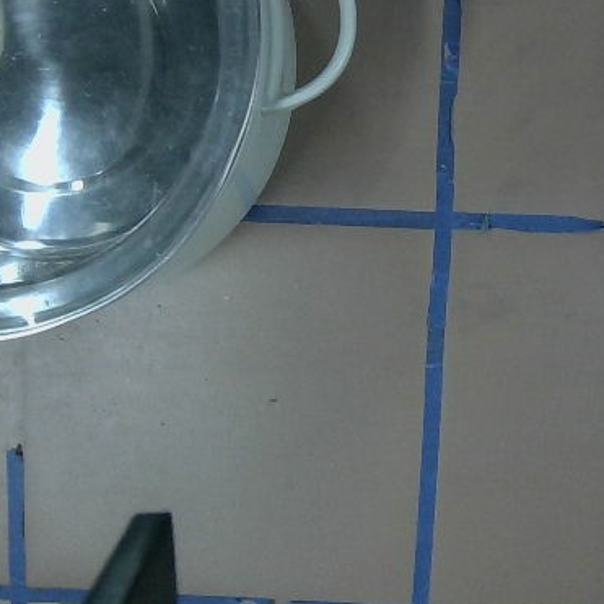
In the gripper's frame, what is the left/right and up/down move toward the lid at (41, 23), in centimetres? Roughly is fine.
You'd move 16 centimetres to the left and 15 centimetres up.

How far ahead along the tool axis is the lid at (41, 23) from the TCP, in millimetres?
Around 238 millimetres to go.

